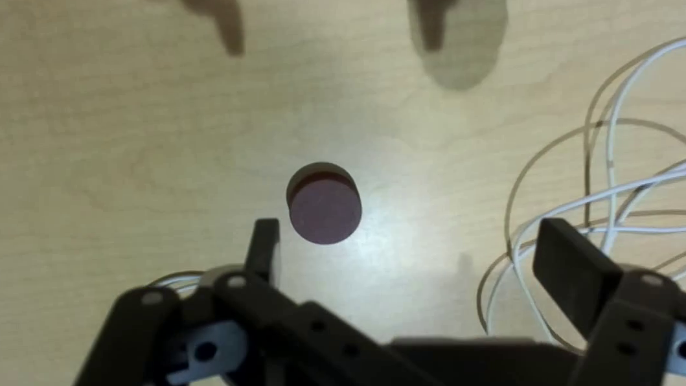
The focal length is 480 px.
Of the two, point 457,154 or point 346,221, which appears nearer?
point 346,221

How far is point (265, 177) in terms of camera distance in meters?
0.26

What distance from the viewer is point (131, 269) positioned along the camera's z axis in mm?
276

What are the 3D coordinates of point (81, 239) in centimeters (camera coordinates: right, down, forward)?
(-15.0, 2.7, 26.6)

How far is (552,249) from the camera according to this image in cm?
15.0

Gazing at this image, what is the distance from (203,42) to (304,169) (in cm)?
8.3

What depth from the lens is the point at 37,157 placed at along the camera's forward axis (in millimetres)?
247

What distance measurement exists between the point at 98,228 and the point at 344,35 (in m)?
0.17

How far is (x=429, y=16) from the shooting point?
238 millimetres

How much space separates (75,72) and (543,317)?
0.31 meters

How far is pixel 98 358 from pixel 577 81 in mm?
255

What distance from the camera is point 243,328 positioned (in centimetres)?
10.7

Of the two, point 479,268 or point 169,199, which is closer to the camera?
point 169,199

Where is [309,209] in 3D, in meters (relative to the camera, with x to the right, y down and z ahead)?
(-0.017, 0.008, 0.240)

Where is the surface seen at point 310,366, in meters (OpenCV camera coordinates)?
(-0.006, 0.031, 0.084)

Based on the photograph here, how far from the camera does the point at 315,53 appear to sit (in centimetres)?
24.0

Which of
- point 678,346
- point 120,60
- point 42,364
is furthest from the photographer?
point 42,364

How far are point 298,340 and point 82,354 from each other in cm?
27.1

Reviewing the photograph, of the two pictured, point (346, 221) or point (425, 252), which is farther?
point (425, 252)

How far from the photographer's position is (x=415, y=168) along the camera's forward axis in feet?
0.88

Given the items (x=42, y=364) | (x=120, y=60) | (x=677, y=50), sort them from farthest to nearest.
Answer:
(x=42, y=364), (x=677, y=50), (x=120, y=60)

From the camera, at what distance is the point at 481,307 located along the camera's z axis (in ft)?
1.00

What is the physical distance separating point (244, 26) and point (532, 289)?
230mm
